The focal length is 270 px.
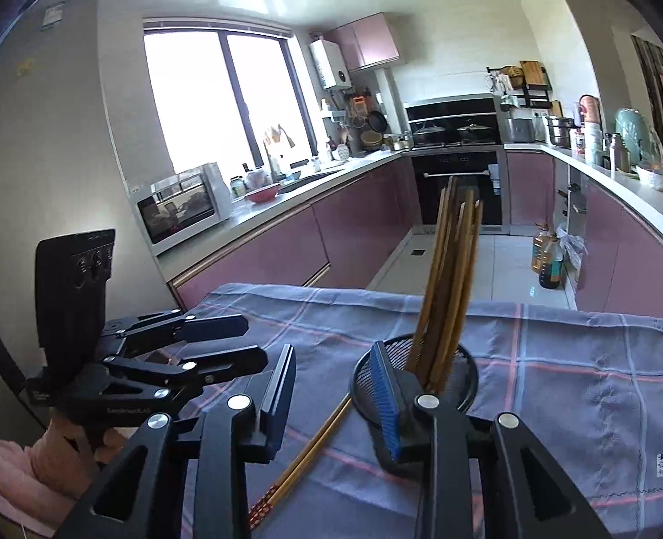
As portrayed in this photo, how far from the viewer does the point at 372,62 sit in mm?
2060

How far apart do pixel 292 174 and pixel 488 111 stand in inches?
73.83

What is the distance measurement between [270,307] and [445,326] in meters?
0.363

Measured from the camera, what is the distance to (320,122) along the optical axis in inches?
85.93

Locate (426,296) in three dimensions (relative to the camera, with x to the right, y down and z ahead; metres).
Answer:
(0.069, 0.019, 0.189)

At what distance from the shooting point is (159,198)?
0.799m

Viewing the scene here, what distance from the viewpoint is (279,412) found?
0.079 m

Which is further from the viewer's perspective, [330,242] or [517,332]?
[330,242]

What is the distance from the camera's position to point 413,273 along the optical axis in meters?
1.892

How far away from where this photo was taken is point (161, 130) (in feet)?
3.504

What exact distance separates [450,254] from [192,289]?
750mm

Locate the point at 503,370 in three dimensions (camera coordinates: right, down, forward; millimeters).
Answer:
(182, 104, 233)

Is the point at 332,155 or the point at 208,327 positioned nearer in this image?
the point at 208,327

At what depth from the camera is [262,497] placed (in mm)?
179

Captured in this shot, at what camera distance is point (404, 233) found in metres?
2.312

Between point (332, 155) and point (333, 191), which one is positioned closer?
point (333, 191)

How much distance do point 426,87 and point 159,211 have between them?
261.5cm
